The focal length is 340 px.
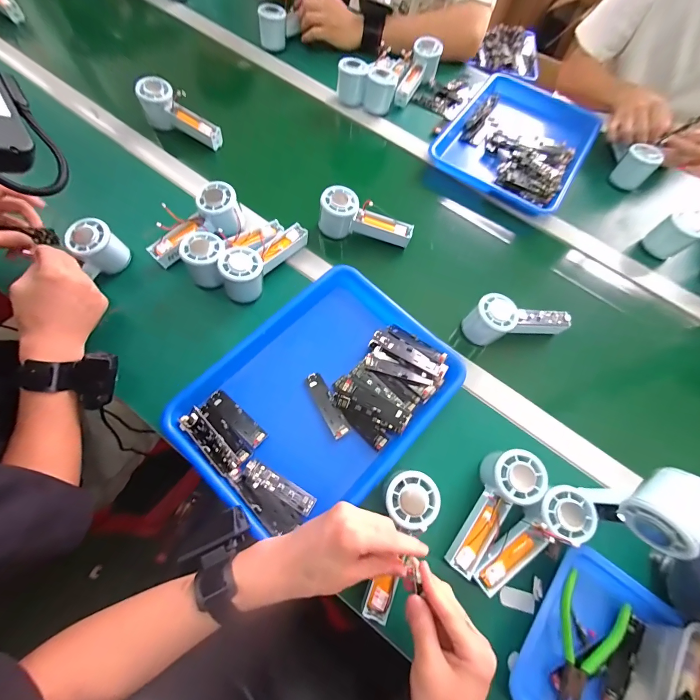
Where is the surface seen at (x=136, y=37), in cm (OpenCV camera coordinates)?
(-74.6, -109.0, 117.2)

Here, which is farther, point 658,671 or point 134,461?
point 134,461

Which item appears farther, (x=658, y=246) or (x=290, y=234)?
(x=658, y=246)

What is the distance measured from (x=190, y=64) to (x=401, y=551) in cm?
178.1

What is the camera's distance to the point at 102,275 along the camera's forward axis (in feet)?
1.62

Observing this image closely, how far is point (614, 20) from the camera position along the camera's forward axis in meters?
0.71

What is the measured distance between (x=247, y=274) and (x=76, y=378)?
24.0cm

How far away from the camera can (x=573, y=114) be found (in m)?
0.71

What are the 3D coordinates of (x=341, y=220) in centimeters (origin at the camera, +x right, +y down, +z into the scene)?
(-1.3, -20.9, 54.5)

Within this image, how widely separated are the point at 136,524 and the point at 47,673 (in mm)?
728

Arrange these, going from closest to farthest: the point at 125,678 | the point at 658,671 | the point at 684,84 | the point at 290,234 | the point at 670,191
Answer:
the point at 125,678
the point at 658,671
the point at 290,234
the point at 670,191
the point at 684,84

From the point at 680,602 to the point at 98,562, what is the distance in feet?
4.16

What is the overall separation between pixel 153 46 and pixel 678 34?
1.53 metres

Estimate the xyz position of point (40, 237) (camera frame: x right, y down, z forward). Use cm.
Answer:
(-41.7, -15.2, 45.3)

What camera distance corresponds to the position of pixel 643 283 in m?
0.59

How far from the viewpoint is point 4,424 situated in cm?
38.3

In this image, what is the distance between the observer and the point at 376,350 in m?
0.46

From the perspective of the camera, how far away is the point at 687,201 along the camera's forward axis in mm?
623

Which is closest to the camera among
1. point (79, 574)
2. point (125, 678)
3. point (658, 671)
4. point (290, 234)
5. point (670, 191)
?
point (125, 678)

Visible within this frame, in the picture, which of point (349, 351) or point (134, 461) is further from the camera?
point (134, 461)

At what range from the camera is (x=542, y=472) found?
1.237ft

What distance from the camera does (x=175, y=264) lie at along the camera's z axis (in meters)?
0.51

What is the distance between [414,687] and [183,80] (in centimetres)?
188.1
